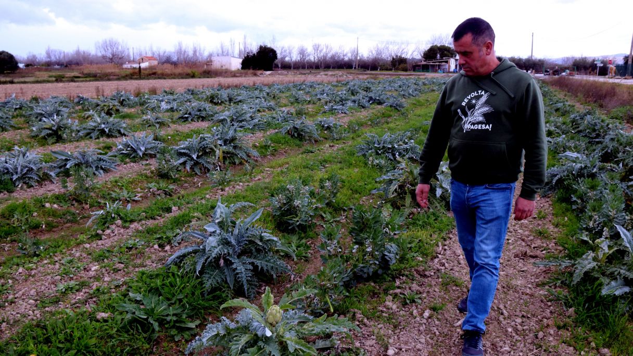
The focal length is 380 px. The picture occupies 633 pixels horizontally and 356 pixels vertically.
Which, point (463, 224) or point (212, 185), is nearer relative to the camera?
point (463, 224)

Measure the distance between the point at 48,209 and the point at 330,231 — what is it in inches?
184

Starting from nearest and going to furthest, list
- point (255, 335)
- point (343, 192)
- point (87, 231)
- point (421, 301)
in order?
point (255, 335) → point (421, 301) → point (87, 231) → point (343, 192)

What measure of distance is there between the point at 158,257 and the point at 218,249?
3.55ft

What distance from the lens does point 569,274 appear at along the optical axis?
3.97 m

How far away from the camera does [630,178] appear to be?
255 inches

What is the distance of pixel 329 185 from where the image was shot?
593 cm

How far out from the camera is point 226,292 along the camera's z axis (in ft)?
12.4

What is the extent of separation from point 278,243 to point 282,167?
156 inches

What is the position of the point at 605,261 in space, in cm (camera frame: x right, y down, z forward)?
(285, 82, 375)

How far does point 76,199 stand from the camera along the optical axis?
6.20 meters

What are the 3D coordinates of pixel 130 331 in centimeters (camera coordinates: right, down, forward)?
(-156, 129, 319)

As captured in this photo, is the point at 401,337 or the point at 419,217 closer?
the point at 401,337

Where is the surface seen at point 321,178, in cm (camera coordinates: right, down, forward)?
(9, 0, 696)

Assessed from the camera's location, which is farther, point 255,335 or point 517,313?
point 517,313

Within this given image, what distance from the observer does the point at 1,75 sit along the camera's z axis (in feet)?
126

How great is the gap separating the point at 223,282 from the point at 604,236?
3.97 m

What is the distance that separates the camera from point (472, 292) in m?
2.89

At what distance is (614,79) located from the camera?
4362 cm

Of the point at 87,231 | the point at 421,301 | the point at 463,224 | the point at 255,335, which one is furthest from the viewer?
the point at 87,231

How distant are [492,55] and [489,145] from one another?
0.65m

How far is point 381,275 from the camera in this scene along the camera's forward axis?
415 cm

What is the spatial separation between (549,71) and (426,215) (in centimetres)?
8731
